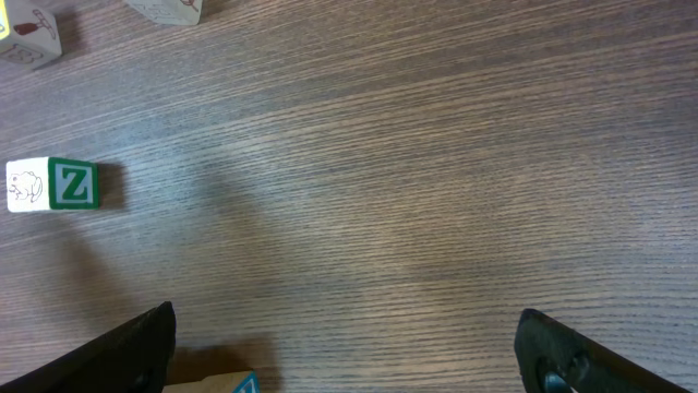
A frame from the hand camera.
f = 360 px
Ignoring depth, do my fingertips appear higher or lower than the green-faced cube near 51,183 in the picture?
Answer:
Lower.
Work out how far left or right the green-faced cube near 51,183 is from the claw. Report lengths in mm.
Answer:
Left 163 mm.
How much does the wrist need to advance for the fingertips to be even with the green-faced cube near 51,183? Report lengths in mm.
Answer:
Around 106 mm.
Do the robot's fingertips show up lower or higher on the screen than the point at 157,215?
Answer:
Lower.
